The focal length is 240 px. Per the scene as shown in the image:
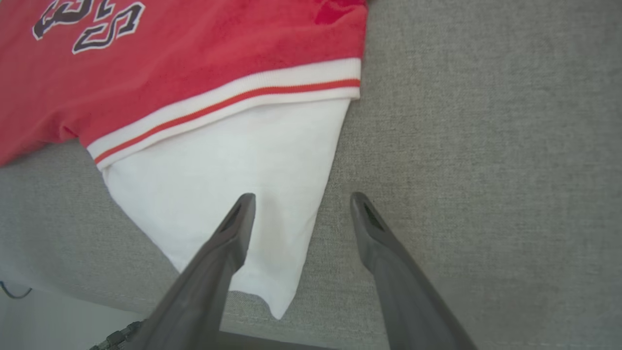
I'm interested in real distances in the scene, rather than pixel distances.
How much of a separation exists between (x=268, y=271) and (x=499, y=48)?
0.146 m

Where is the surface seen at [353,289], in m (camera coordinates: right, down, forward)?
(0.020, 0.054, 0.111)

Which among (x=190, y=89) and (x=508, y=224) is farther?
(x=190, y=89)

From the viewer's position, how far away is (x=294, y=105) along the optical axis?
11.3 cm

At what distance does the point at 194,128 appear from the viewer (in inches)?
4.85

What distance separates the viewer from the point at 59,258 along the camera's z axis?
16.9 centimetres

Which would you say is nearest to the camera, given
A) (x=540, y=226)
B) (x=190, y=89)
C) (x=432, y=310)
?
(x=432, y=310)

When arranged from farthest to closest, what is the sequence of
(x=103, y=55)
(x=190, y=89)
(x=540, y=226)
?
(x=103, y=55) → (x=190, y=89) → (x=540, y=226)

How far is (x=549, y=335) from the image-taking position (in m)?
0.094

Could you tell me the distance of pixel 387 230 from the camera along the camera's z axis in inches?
3.27

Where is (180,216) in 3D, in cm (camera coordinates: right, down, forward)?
(-6.9, 2.2, 12.7)

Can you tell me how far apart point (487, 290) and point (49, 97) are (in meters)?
0.289

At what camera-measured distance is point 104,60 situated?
0.487ft

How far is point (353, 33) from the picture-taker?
0.338 ft

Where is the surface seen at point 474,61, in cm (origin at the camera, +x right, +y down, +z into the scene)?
(7.0, -4.8, 9.9)

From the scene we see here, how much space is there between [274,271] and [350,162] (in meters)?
0.066

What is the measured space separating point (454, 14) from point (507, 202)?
85 mm

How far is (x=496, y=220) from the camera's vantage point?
9.5cm

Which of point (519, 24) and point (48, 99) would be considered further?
point (48, 99)

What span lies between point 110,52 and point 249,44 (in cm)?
10.6

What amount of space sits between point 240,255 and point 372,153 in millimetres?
69

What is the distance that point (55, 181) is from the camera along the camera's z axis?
6.42 inches

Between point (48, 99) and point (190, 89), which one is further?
point (48, 99)
